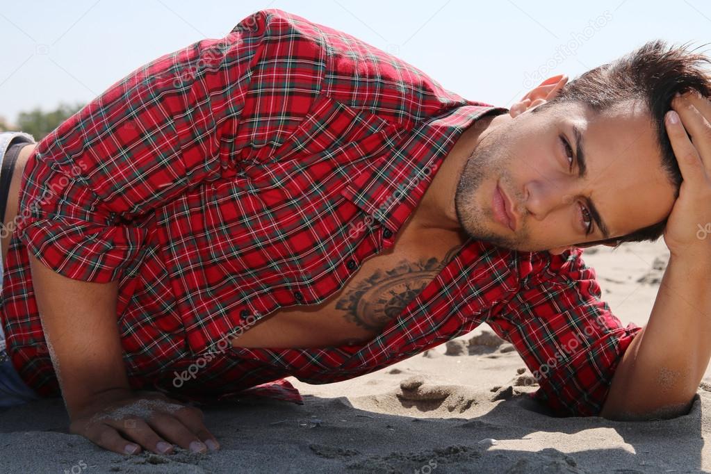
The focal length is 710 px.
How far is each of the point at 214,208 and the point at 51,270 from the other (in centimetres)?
56

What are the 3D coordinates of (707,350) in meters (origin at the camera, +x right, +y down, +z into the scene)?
(1.34, 0.43, 2.70)

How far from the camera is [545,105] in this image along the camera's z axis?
8.49 ft

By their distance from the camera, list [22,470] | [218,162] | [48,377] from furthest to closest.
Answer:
[48,377] > [218,162] > [22,470]

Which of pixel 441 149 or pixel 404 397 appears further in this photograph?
pixel 404 397

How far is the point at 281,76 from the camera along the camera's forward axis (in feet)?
7.39

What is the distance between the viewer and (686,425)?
2510mm

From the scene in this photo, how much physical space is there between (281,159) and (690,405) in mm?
1783

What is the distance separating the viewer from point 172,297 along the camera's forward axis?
8.34ft

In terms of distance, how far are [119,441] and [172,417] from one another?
0.18m

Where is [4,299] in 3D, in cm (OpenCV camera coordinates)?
(-129, 23, 259)

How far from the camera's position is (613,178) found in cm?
240

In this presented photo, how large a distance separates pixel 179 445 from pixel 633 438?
1.51 metres

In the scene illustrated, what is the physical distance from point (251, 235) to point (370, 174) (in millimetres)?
463

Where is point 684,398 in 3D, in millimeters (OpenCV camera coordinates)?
(1225, 602, 2633)

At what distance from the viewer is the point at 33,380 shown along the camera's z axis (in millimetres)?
2801

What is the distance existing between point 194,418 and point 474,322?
1163mm

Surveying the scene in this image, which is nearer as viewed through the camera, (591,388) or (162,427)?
(162,427)

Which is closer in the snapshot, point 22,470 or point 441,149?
point 22,470

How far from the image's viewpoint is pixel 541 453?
6.95 ft

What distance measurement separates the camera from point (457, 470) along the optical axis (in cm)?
193

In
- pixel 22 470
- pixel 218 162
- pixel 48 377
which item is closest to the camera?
pixel 22 470

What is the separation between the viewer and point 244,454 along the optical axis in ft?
6.72
